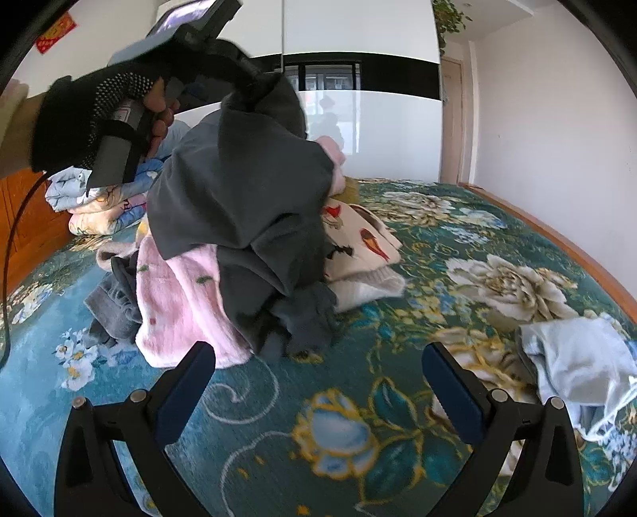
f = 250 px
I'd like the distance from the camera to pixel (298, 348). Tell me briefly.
24.6 centimeters.
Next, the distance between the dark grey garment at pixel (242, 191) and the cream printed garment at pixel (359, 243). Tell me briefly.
Just about 18.4 centimeters.
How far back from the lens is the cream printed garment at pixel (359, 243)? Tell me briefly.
Somewhere near 33.5 centimeters.
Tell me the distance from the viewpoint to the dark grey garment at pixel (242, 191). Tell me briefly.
Somewhere near 20.4 centimeters.
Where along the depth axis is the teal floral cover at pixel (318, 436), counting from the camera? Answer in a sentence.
It's 17.1 centimeters away.
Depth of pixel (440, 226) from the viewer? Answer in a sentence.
I'd estimate 57.9 centimeters.
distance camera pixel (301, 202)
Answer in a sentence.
Pixel (301, 202) sits about 20.8 centimeters away.
